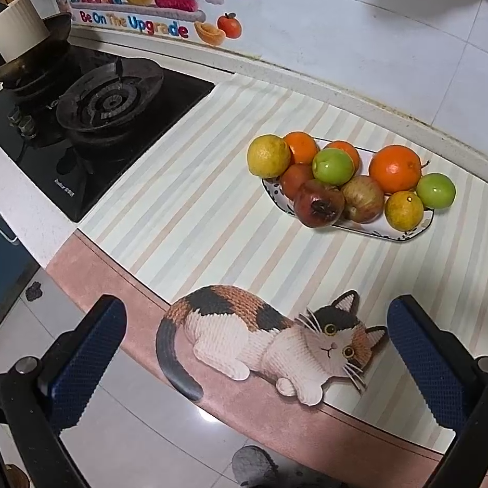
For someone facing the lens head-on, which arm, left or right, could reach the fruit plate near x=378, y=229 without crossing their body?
left
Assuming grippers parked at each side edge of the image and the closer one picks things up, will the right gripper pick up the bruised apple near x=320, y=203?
yes
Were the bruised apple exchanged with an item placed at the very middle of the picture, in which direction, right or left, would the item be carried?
right
